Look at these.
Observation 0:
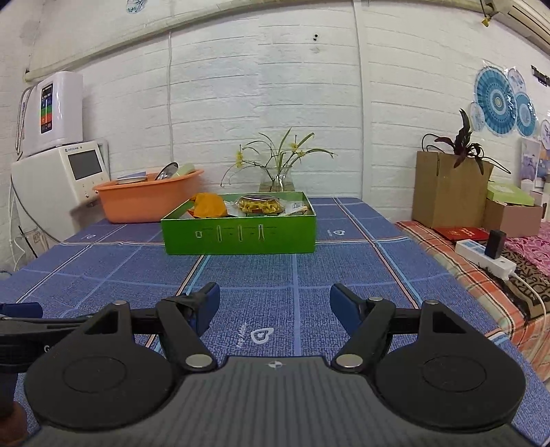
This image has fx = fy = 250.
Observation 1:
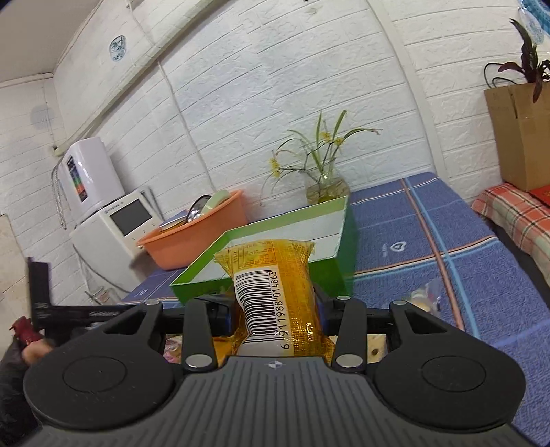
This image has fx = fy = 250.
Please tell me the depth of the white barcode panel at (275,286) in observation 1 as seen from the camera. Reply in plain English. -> Roughly 4.2 inches.
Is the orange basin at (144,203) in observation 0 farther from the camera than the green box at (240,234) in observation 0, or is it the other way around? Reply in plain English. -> The orange basin sits farther back.
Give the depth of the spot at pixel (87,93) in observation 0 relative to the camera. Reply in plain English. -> About 29.4 inches from the camera.
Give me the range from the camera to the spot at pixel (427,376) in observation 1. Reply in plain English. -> Roughly 1.7 inches from the viewpoint.
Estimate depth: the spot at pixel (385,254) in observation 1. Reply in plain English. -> 13.8 inches, roughly.
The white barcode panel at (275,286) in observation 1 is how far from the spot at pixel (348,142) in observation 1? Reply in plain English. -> I get 24.3 inches.
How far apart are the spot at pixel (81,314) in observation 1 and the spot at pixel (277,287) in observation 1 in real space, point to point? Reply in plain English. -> Just about 9.8 inches.
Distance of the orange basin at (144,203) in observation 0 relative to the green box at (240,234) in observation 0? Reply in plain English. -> Around 13.9 inches.
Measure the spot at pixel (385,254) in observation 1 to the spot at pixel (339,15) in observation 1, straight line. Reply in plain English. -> The distance is about 23.8 inches.
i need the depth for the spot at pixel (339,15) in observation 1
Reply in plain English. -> Approximately 19.4 inches.
